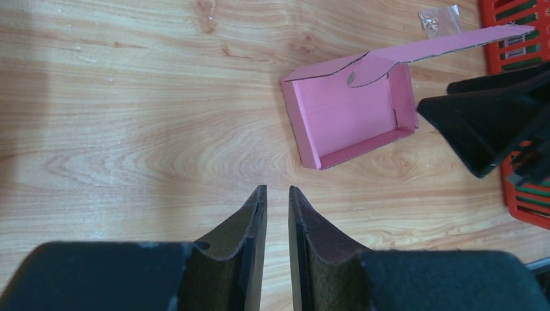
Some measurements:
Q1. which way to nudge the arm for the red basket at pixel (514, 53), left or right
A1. right

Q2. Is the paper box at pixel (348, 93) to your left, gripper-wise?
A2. No.

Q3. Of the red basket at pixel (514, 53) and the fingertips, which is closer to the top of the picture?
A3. The red basket at pixel (514, 53).

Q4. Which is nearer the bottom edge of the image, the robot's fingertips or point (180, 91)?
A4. The robot's fingertips.

